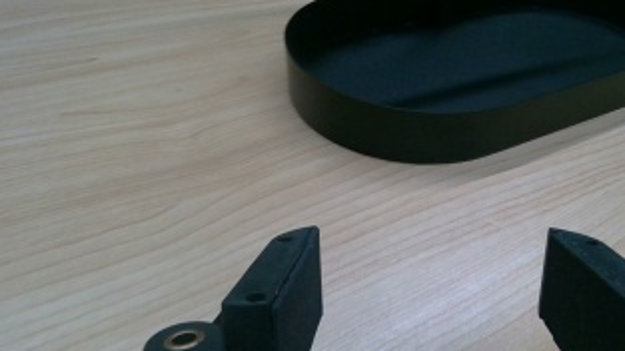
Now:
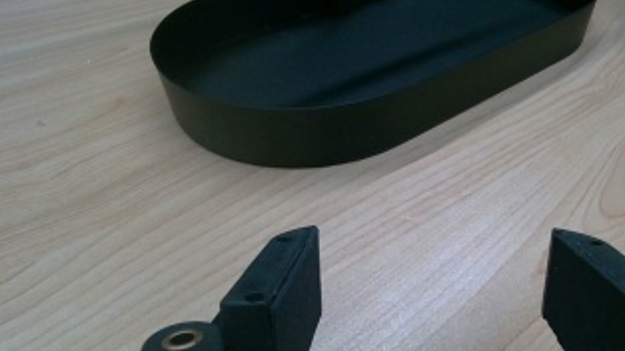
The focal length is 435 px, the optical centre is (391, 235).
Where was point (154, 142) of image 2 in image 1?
[273, 119]
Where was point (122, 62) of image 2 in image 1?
[246, 44]
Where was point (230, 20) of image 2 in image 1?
[346, 20]
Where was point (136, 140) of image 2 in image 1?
[257, 115]
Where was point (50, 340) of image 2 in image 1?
[187, 271]
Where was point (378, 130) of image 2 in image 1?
[473, 139]
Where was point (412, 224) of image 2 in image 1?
[495, 227]
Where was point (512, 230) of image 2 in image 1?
hidden
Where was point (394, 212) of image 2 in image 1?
[479, 214]
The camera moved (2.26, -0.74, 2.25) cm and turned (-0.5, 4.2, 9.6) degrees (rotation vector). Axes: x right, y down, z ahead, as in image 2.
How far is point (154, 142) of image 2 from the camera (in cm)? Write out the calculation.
Same point in image 1: (273, 119)
Lens distortion: small
Without the rotation = (273, 119) rotated by (0.5, -4.2, -9.6) degrees = (219, 137)
Disparity in x = 219 − 154 = 65 px
Pixels from centre = 219 − 391 = -172 px
Depth = (focal length × move right − pixels from centre × move ahead) / disparity = (435 × 2.26 − (-172) × 2.25) / 65 = (983.1 − (-387)) / 65 = 1370.1 / 65 = 21.1 cm
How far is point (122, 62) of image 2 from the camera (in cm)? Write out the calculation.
Same point in image 1: (246, 44)
Lens distortion: small
Without the rotation = (246, 44) rotated by (0.5, -4.2, -9.6) degrees = (178, 64)
Disparity in x = 178 − 122 = 56 px
Pixels from centre = 178 − 391 = -213 px
Depth = (focal length × move right − pixels from centre × move ahead) / disparity = (435 × 2.26 − (-213) × 2.25) / 56 = (983.1 − (-479.25)) / 56 = 1462.35 / 56 = 26.1 cm
